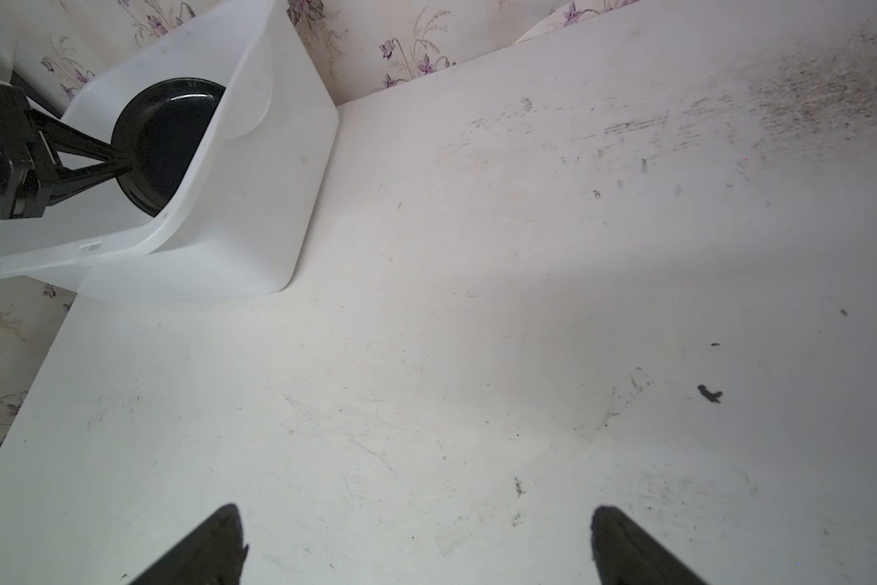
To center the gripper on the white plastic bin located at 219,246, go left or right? left
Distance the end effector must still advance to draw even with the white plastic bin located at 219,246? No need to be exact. 0.24 meters
